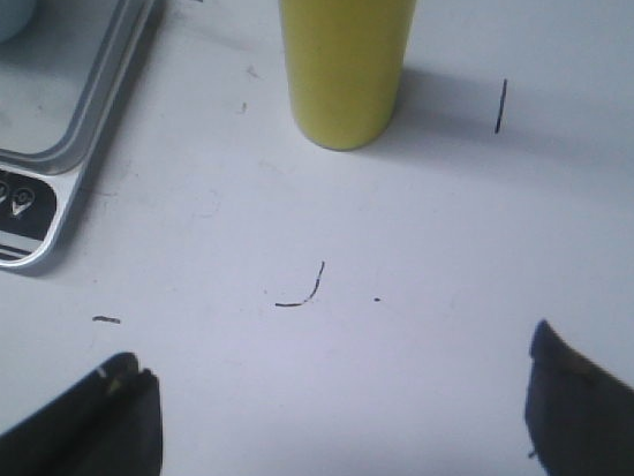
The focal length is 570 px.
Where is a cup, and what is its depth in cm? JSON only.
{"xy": [346, 20], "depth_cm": 22.2}
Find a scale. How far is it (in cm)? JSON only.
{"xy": [40, 89], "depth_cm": 31.1}
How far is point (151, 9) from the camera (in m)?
0.372
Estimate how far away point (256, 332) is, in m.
0.309
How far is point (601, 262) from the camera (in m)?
0.323
